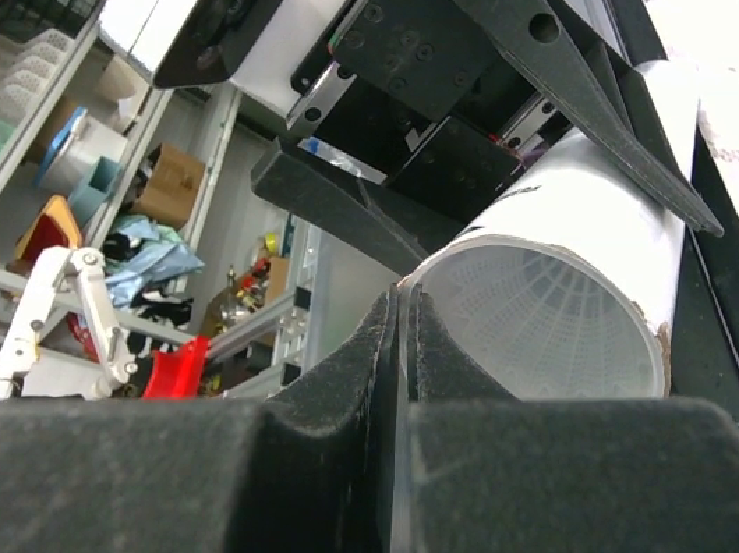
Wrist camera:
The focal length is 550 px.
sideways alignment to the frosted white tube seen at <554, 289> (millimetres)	47 right
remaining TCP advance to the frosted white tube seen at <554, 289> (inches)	0.7
